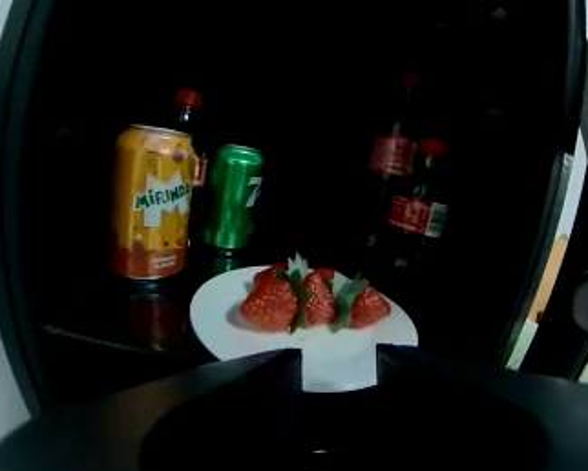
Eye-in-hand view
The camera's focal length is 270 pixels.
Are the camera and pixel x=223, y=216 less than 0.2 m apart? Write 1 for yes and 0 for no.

0

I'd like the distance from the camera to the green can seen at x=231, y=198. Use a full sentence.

Relative to the camera, the green can seen at x=231, y=198 sits at a depth of 29 cm.

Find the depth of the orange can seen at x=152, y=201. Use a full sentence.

From the lens, the orange can seen at x=152, y=201 is about 19 cm away.

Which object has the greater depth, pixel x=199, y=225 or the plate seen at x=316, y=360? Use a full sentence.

For pixel x=199, y=225 versus the plate seen at x=316, y=360, the deeper object is pixel x=199, y=225.

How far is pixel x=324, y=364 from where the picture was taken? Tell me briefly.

The depth of pixel x=324, y=364 is 14 cm.

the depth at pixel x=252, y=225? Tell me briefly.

The camera is separated from pixel x=252, y=225 by 32 cm.

